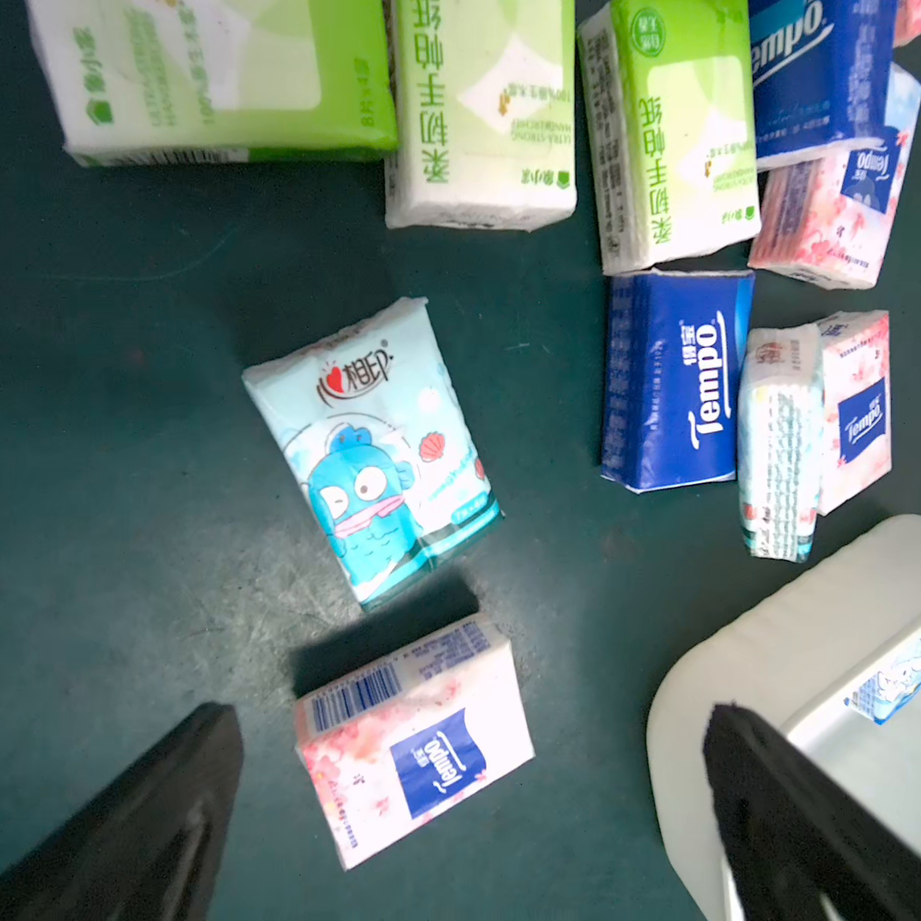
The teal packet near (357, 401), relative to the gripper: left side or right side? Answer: Easy: left.
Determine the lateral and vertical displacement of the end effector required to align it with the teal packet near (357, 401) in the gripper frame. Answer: It's 3.1 centimetres left and 3.7 centimetres up.
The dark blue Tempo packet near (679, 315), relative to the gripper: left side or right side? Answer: Easy: right.
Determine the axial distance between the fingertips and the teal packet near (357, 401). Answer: 6.5 centimetres.
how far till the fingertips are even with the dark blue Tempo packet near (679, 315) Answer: Approx. 11.3 centimetres.
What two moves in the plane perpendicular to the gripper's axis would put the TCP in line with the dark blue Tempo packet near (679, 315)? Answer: Move 6.9 centimetres right and 4.7 centimetres up.
